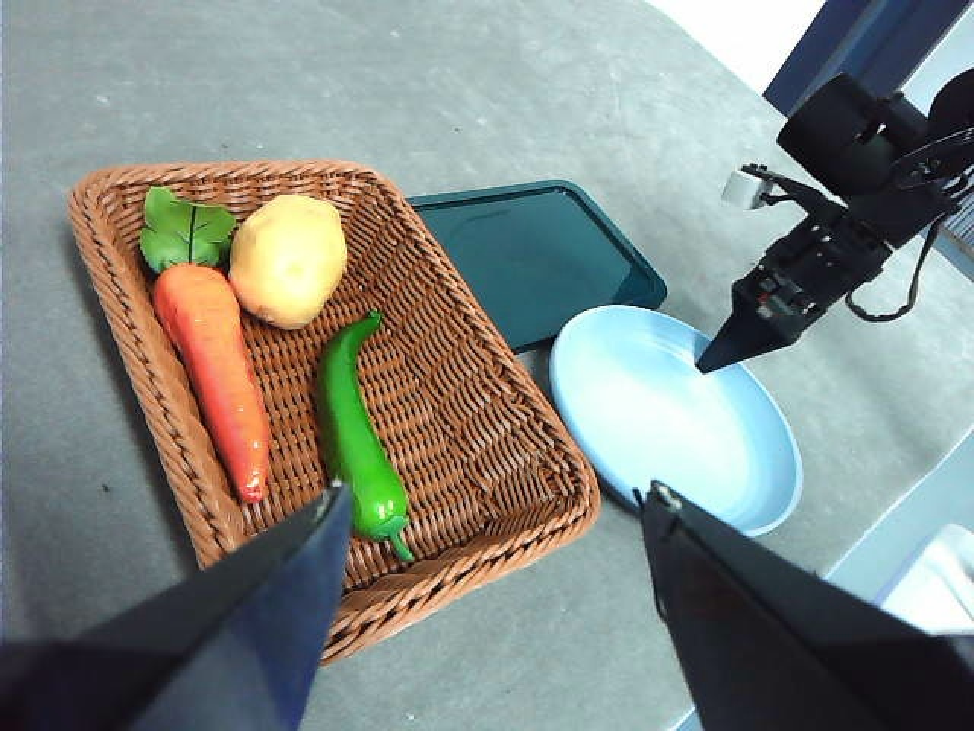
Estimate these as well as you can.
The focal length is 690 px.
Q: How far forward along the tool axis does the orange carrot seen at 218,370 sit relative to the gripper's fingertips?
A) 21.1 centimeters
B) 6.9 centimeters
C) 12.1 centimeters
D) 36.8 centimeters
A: A
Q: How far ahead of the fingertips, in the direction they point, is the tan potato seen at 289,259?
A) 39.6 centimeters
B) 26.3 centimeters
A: B
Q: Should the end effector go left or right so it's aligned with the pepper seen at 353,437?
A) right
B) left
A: B
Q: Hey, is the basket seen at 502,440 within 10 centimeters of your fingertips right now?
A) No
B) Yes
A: A
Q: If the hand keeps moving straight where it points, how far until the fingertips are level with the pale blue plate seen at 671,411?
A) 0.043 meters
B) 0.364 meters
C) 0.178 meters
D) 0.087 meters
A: B
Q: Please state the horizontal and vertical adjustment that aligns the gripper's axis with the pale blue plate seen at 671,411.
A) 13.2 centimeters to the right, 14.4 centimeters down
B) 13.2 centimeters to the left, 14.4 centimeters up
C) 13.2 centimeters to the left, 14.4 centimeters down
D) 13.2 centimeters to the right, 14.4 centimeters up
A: A
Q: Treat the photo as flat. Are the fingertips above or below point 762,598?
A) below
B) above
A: B
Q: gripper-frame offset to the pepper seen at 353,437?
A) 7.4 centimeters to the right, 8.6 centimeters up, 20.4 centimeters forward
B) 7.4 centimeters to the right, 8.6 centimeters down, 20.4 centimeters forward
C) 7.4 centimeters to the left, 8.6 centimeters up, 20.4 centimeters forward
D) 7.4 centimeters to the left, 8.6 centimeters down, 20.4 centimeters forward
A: D
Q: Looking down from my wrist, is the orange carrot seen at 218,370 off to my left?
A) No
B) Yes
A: B
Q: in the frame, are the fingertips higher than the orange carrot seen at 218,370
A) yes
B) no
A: B
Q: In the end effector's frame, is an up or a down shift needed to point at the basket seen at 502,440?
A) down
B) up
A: A
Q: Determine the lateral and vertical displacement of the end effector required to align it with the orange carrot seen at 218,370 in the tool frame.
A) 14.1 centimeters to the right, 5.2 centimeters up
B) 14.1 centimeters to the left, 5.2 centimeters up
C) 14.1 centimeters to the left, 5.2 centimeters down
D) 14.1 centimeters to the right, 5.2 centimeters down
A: C
